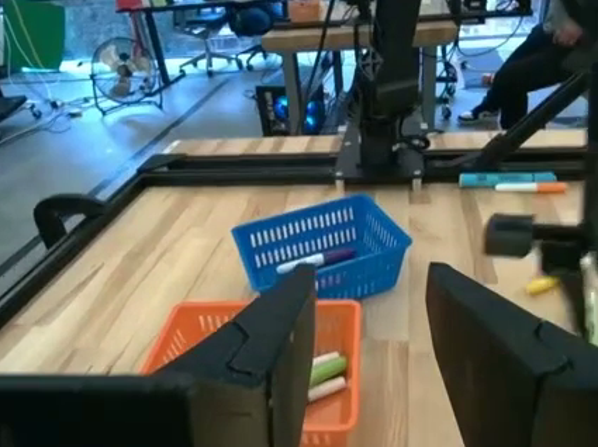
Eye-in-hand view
Tell me whether the orange tray near (x=196, y=319) is left or right of the end effector.
=> left
In the hand cam, gripper up or down to aim squarely at the orange tray near (x=196, y=319)?
=> down
if the hand moves 10 centimetres straight ahead, does it still fall short of the orange tray near (x=196, y=319)
=> yes
